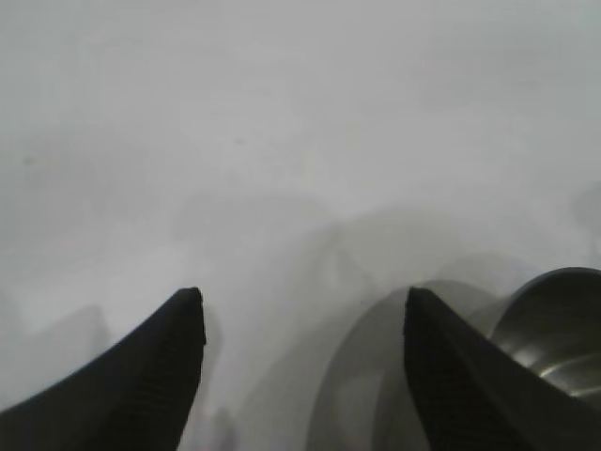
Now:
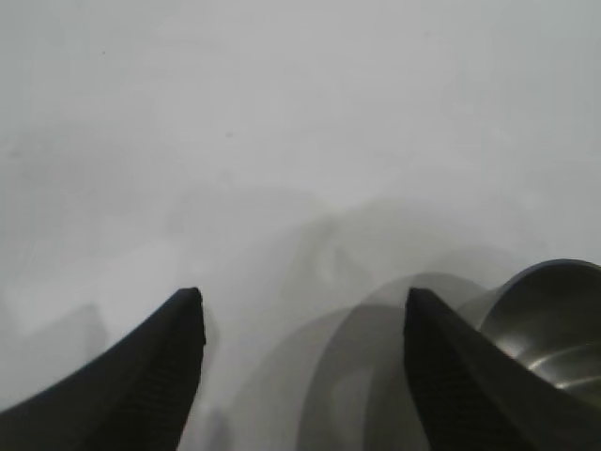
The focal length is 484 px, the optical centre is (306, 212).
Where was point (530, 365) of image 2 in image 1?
[540, 374]
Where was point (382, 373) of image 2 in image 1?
[390, 380]
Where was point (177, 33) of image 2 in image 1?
[187, 39]
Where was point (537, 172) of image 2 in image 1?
[548, 179]
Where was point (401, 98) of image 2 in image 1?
[410, 104]
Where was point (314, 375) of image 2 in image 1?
[320, 380]
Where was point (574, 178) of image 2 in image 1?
[586, 186]
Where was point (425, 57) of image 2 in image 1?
[434, 64]
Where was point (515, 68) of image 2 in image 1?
[525, 75]
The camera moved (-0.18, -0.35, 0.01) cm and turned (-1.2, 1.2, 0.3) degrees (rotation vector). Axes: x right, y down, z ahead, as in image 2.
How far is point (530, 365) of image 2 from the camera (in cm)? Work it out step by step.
Same point in image 1: (540, 374)
Lens distortion: small
Corrected for the turn = (540, 374) rotated by (1.2, -1.2, -0.3) degrees = (527, 360)
Parallax in y = 360 − 365 = -5 px, too small to triangulate
Estimated depth ≈ 30.6 cm
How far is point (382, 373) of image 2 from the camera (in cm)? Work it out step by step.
Same point in image 1: (390, 380)
Lens distortion: small
Corrected for the turn = (390, 380) rotated by (1.2, -1.2, -0.3) degrees = (380, 368)
Parallax in y = 368 − 373 = -5 px, too small to triangulate
Estimated depth ≈ 29.4 cm
